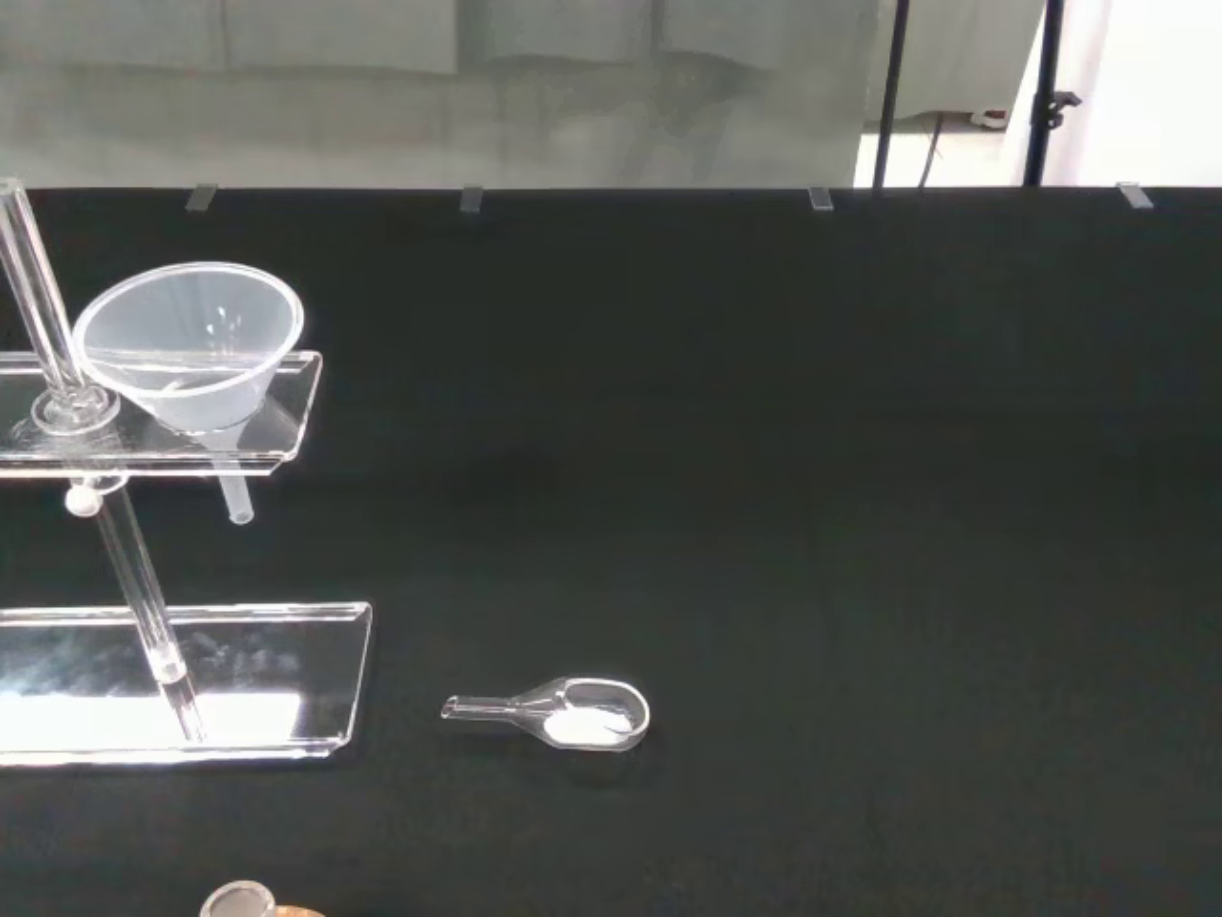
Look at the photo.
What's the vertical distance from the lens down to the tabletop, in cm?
50.0
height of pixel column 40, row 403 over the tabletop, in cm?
18.7
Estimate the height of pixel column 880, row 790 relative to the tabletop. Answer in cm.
0.0
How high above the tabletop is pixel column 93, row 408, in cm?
18.7
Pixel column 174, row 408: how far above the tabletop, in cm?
20.6
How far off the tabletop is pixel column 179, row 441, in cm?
18.3
